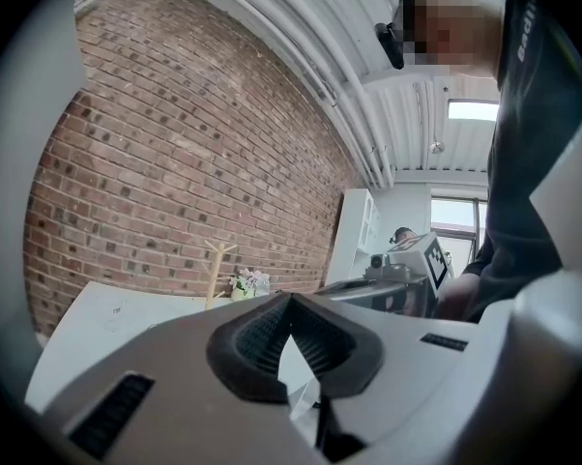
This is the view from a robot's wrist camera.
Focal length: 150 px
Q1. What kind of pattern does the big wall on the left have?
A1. It has a brick pattern of reddish-brown bricks with some darker ones and pale mortar lines.

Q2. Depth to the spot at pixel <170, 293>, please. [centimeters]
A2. The depth is 56 centimetres.

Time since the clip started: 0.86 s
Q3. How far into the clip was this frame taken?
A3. It was taken 0.86 s after the clip started.

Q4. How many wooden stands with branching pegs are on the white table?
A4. There is one wooden stand with branching pegs.

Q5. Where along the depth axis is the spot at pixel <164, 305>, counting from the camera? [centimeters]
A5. Roughly 47 centimetres from the viewpoint.

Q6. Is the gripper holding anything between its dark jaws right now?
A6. I can't tell for sure, but there is a pale, shiny, pointed shape visible at the gap between the jaws.

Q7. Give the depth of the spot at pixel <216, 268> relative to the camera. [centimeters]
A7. It's roughly 46 centimetres from the lens.

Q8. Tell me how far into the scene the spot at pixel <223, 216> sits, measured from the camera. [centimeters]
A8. Somewhere near 73 centimetres.

